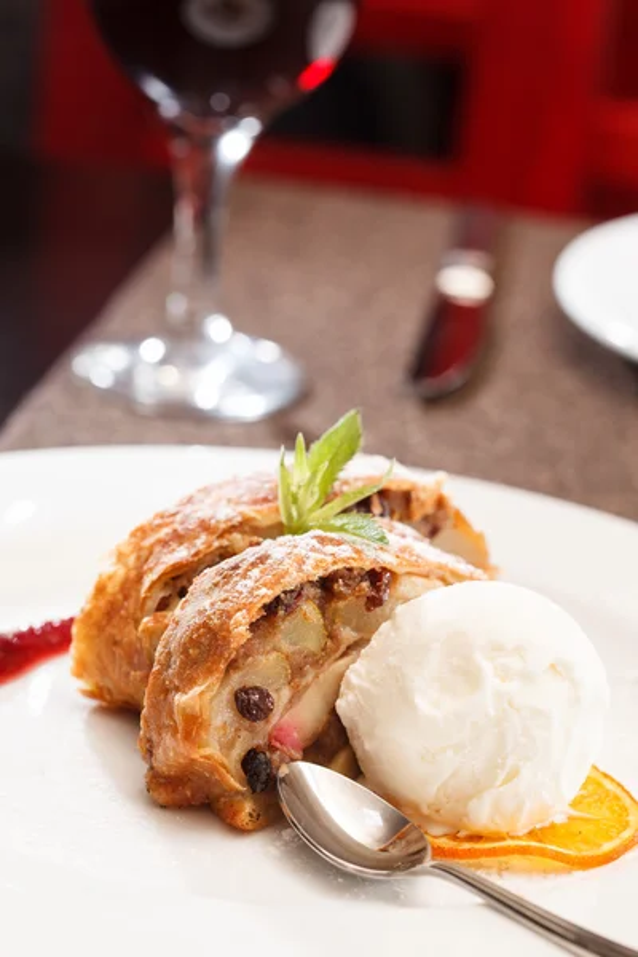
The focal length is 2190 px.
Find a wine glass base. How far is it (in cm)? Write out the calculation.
Location: (195, 375)
Edges: (72, 366), (303, 383)
Size in pixels = sqrt((303 - 72)^2 + (383 - 366)^2) = 232 px
Physical size ≈ 7.2 cm
Depth = focal length * physical size / size in pixels = 2190 * 7.2 / 232 = 68.0 cm
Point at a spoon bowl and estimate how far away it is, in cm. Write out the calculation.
Location: (350, 823)
Edges: (278, 779), (420, 865)
Size in pixels = sqrt((420 - 278)^2 + (865 - 779)^2) = 166 px
Physical size ≈ 3.3 cm
Depth = focal length * physical size / size in pixels = 2190 * 3.3 / 166 = 43.5 cm
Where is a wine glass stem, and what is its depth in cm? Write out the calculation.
Location: (201, 227)
Edges: (192, 334), (209, 136)
Size in pixels = sqrt((209 - 192)^2 + (334 - 136)^2) = 199 px
Physical size ≈ 6.4 cm
Depth = focal length * physical size / size in pixels = 2190 * 6.4 / 199 = 70.4 cm
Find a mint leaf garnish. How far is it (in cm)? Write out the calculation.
Location: (321, 480)
Edges: (324, 433), (329, 530)
Size in pixels = sqrt((329 - 324)^2 + (530 - 433)^2) = 97 px
Physical size ≈ 2.1 cm
Depth = focal length * physical size / size in pixels = 2190 * 2.1 / 97 = 47.4 cm
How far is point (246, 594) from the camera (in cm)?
44.0
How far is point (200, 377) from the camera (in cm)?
68.2
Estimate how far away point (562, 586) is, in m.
0.523
